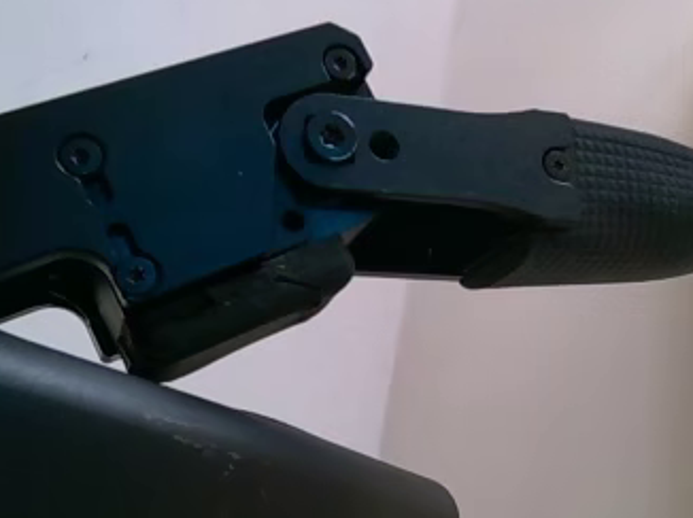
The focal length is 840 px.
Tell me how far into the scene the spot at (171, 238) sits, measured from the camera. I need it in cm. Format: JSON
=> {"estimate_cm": 8.4}
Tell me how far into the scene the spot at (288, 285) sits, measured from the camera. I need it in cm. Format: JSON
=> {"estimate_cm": 8.8}
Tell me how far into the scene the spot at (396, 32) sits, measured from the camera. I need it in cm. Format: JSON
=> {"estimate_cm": 65.6}
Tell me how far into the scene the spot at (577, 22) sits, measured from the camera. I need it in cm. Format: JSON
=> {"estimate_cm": 85.0}
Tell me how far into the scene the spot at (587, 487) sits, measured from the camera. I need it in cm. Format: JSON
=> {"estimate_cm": 68.4}
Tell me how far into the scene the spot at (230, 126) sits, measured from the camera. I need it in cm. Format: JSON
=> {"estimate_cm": 8.9}
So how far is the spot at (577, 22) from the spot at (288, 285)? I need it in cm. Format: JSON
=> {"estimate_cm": 83.6}
